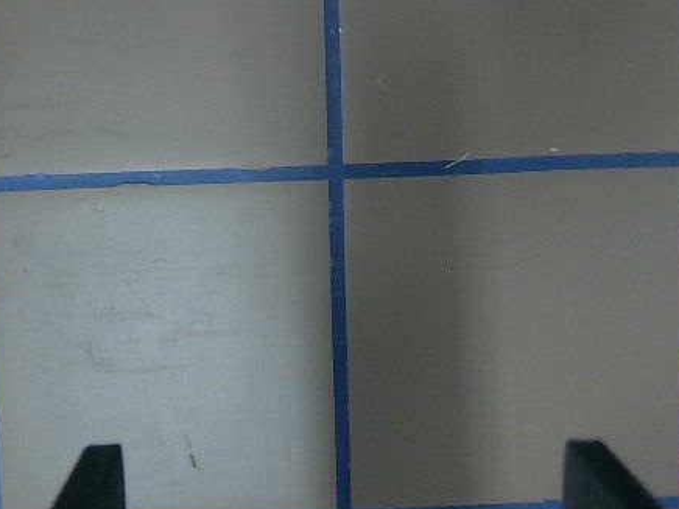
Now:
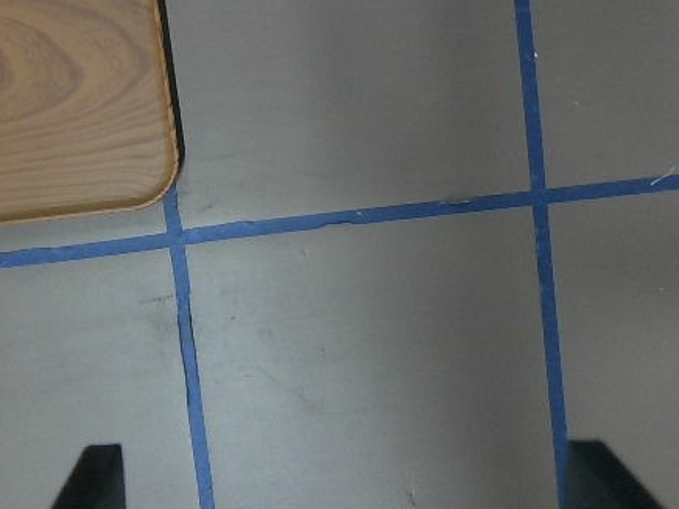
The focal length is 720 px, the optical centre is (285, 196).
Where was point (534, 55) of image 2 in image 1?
[339, 30]
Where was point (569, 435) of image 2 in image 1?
[350, 407]
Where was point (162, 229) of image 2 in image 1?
out of view
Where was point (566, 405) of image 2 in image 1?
[349, 379]
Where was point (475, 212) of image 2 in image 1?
[271, 182]
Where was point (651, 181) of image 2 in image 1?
[446, 164]
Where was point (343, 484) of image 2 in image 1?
[126, 442]
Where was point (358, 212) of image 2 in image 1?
[156, 173]
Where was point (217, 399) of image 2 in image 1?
[4, 349]
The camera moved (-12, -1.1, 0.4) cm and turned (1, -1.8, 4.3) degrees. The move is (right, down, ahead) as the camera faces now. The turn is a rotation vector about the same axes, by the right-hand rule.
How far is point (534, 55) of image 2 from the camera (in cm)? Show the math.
Match in image 1: (339, 30)
Lens distortion: small
Corrected for the turn = (339, 30) rotated by (-1, 1.8, -4.3) degrees = (349, 38)
Shift in x = 349 - 534 = -185 px
Pixels from centre = 349 - 285 = 64 px
Depth = (focal length * move right - pixels from centre * move ahead) / shift = (720 * (-12) - 64 * 0.4) / (-185) = (-8640 - 25.6) / (-185) = -8665.6 / (-185) = 46.8 cm
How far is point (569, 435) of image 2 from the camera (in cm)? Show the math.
Match in image 1: (350, 407)
Lens distortion: small
Corrected for the turn = (350, 407) rotated by (-1, 1.8, -4.3) degrees = (390, 415)
Shift in x = 390 - 569 = -179 px
Pixels from centre = 390 - 285 = 105 px
Depth = (focal length * move right - pixels from centre * move ahead) / shift = (720 * (-12) - 105 * 0.4) / (-179) = (-8640 - 42) / (-179) = -8682 / (-179) = 48.5 cm
